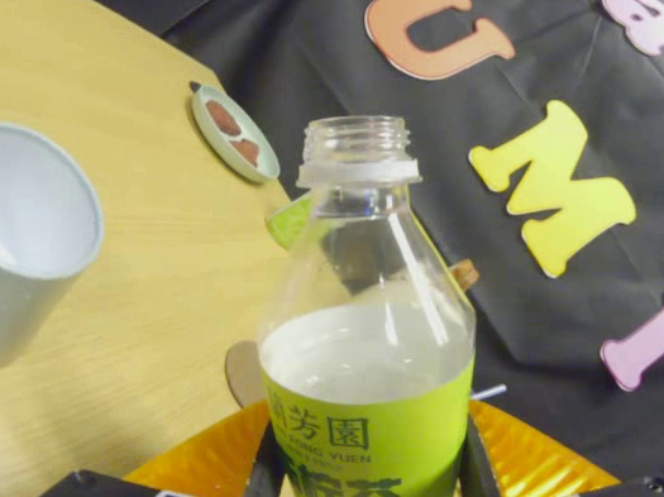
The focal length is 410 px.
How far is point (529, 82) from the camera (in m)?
0.767
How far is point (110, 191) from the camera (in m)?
0.309
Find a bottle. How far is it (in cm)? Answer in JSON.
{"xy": [368, 328], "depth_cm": 9.3}
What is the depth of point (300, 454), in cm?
9.7
